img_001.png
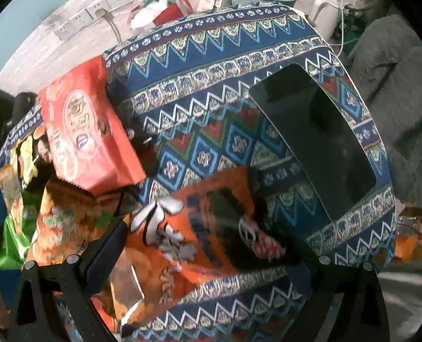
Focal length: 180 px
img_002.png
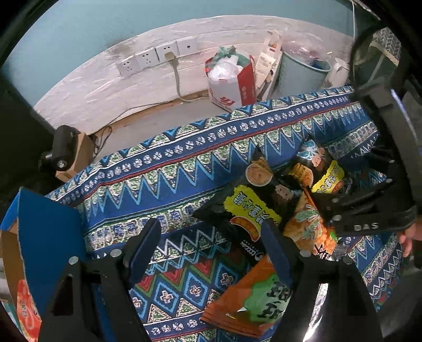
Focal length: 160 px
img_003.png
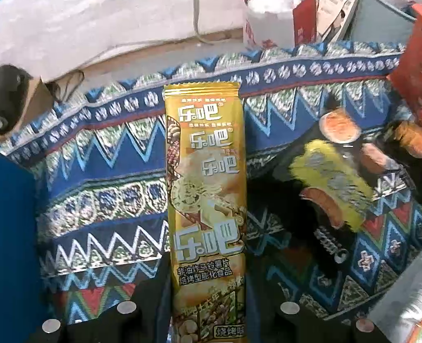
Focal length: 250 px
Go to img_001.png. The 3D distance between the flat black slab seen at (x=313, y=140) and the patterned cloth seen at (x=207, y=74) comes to 0.127 metres.
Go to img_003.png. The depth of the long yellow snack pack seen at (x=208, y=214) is 0.107 metres.
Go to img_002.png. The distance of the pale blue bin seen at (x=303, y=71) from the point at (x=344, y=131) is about 0.442 metres.
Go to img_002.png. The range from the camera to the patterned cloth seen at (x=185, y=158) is 0.195 metres.
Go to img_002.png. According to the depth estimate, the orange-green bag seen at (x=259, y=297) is 0.114 metres from the camera.
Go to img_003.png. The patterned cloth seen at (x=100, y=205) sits 0.163 metres from the camera.
